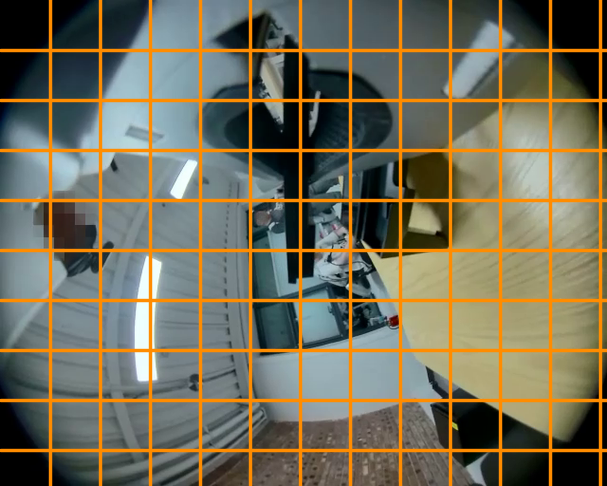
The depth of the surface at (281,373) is 170cm.
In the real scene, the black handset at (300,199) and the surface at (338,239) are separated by 147cm, point to point.
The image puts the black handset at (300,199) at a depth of 10cm.
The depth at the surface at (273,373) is 173cm.
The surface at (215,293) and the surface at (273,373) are 159cm apart.
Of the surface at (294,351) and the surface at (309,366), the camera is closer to the surface at (309,366).
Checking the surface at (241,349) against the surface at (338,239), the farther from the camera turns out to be the surface at (241,349).
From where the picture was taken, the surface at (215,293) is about 217cm away.
